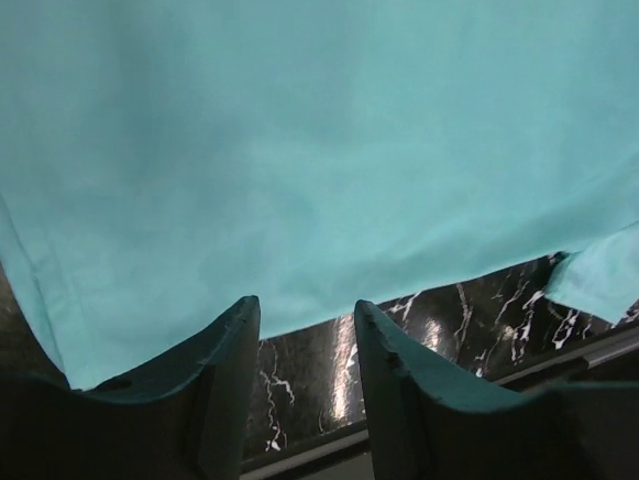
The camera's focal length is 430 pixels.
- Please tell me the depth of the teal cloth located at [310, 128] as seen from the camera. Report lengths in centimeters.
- 21.0 centimeters from the camera.
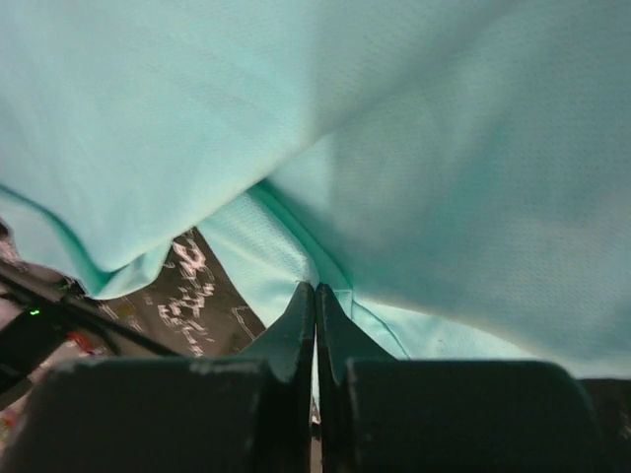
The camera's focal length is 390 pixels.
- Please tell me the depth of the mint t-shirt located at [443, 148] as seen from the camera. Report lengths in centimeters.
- 10.7 centimeters from the camera.
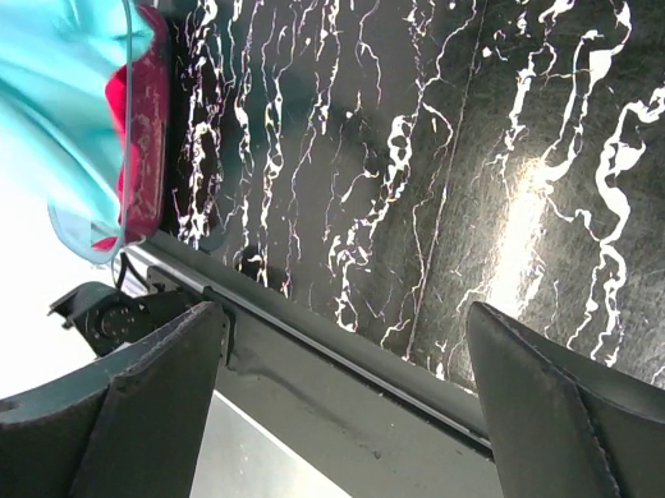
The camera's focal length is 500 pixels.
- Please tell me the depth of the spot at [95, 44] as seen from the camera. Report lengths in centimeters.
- 59.0 centimeters from the camera.
